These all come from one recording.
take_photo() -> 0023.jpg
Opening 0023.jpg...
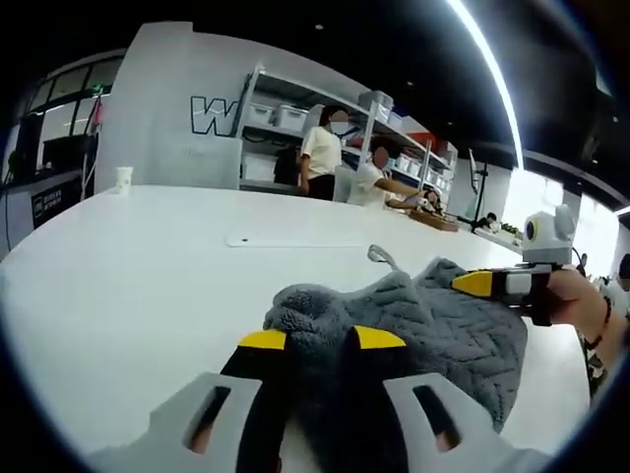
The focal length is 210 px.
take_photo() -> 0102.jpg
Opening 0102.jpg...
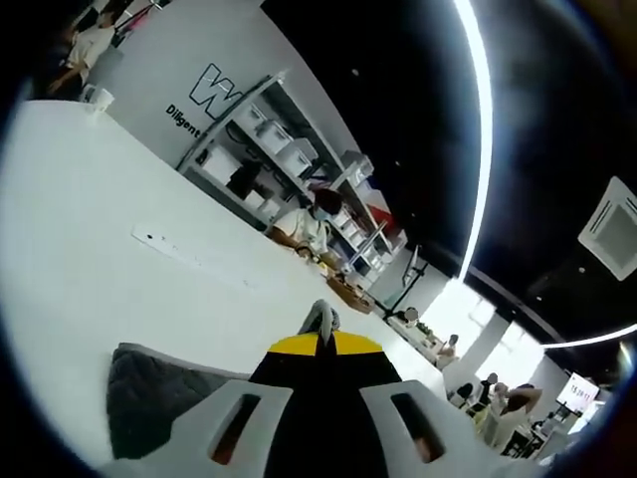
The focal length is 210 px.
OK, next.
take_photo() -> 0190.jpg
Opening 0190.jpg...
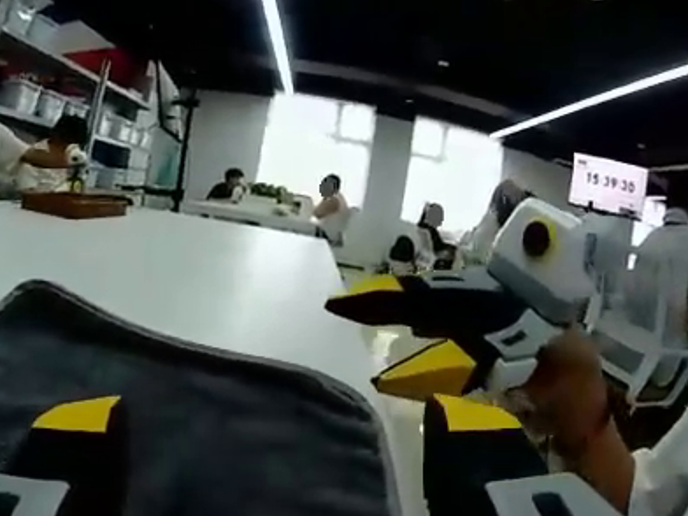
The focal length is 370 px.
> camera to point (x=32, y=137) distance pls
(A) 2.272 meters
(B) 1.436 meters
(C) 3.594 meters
(A) 2.272 meters
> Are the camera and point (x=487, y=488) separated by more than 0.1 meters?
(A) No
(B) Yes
(A) No
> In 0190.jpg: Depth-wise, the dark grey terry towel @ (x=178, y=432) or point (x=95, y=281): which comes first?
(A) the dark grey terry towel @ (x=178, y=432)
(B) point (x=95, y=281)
(A) the dark grey terry towel @ (x=178, y=432)
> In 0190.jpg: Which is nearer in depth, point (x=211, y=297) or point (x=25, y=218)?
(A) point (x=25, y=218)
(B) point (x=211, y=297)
(B) point (x=211, y=297)
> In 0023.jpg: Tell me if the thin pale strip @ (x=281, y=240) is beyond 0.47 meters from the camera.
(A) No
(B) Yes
(A) No
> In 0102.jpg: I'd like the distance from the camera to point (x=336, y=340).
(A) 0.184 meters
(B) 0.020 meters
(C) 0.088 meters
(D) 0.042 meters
(C) 0.088 meters
